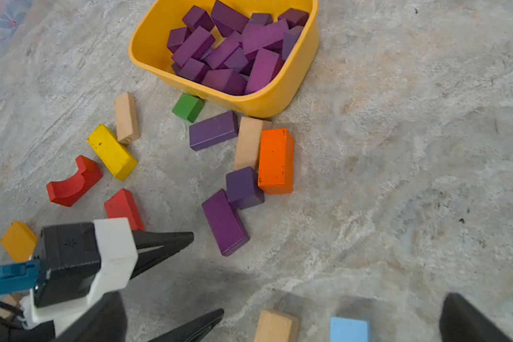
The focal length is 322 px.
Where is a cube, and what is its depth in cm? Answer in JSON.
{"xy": [243, 186], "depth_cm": 35.3}
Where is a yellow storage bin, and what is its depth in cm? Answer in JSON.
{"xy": [278, 99], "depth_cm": 37.5}
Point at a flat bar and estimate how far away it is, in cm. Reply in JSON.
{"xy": [226, 221], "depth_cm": 35.9}
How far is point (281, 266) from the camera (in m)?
0.34
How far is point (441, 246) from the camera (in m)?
0.30
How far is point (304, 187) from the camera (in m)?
0.36
